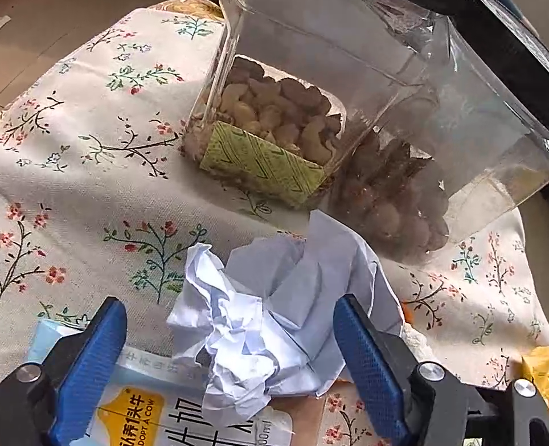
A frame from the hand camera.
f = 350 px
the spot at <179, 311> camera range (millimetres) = 99
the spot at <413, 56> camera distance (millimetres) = 120
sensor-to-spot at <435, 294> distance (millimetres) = 206
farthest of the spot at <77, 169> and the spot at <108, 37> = spot at <108, 37>
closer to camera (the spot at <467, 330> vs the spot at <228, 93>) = spot at <228, 93>
